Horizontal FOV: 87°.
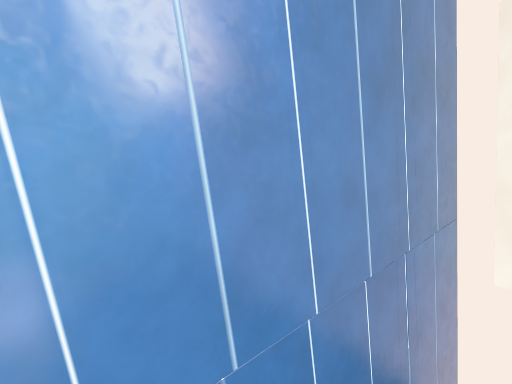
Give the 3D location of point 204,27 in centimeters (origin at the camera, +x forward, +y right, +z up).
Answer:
(37.4, -7.2, 22.9)

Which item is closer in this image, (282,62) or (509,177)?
(282,62)

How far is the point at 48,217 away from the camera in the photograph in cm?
28.5

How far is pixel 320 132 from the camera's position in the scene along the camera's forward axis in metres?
0.527

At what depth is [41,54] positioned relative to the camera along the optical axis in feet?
0.899

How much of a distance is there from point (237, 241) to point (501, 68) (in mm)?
2183

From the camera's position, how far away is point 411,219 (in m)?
0.778

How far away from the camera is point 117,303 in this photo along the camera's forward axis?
1.084 feet

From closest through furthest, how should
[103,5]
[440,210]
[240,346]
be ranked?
[103,5] → [240,346] → [440,210]

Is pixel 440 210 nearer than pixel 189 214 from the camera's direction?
No

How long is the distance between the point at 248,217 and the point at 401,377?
0.770m

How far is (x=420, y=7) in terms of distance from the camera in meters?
0.733

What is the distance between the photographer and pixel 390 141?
0.683 meters

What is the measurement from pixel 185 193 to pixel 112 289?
14.7cm

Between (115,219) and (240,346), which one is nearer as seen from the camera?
(115,219)

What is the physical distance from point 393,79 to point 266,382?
0.729m

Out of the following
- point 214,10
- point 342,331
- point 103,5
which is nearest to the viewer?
point 103,5

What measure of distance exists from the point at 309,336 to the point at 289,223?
245 mm

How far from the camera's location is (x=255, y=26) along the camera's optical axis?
0.424m

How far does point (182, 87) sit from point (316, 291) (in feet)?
1.478

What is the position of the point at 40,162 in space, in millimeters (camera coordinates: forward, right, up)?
(279, -223, 31)

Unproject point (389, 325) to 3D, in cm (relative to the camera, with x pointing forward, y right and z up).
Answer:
(73.9, 36.7, -36.7)

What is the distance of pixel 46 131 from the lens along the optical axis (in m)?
0.280
